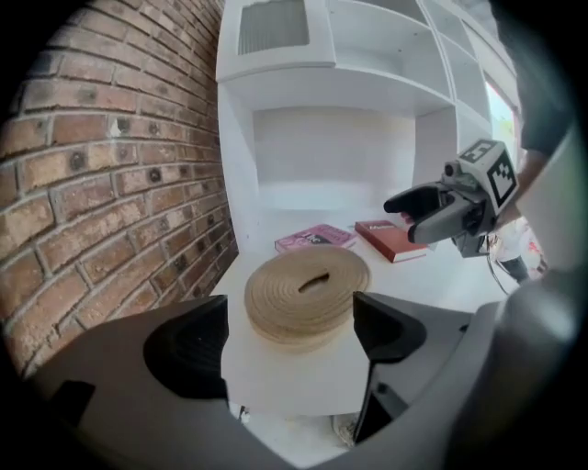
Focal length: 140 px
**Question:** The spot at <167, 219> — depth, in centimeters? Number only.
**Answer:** 27.7

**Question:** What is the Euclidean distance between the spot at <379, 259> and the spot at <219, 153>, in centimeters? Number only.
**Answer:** 70.4

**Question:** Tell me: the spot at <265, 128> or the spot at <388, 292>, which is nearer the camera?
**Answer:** spot at <388, 292>

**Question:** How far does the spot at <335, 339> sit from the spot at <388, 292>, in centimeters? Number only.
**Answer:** 17.4

